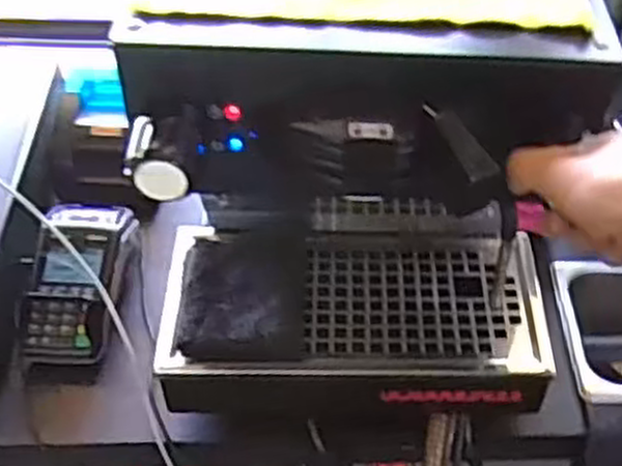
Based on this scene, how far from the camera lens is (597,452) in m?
0.73

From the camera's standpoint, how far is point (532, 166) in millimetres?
477

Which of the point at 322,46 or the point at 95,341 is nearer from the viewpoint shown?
the point at 322,46

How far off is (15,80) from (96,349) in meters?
0.70

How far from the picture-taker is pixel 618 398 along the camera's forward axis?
75.1 cm

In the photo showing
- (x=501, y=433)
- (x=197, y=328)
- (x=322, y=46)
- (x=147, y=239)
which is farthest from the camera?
(x=147, y=239)

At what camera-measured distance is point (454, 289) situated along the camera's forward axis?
28.57 inches

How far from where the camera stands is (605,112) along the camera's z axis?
95.0 centimetres

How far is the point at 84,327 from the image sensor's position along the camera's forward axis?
785 mm

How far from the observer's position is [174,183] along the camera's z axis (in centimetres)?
49.3

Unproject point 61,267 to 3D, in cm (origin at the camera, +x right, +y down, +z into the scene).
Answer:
(-23.7, 3.5, 82.0)

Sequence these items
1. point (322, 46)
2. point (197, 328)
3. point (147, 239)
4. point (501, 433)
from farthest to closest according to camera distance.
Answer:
point (147, 239) → point (501, 433) → point (197, 328) → point (322, 46)

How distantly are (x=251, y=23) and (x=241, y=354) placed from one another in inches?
11.11

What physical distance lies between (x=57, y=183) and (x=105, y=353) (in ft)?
0.75

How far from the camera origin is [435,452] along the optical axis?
28.02 inches

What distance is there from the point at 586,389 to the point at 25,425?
0.51 m

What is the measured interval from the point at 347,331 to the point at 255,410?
1.752 feet

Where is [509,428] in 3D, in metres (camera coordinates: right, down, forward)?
(0.188, 0.185, 0.754)

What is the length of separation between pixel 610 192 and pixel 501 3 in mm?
159

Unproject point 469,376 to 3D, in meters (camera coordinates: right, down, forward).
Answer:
(0.134, 0.121, 0.680)

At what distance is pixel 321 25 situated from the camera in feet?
1.66

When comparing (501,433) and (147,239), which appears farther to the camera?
(147,239)

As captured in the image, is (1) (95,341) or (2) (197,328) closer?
(2) (197,328)
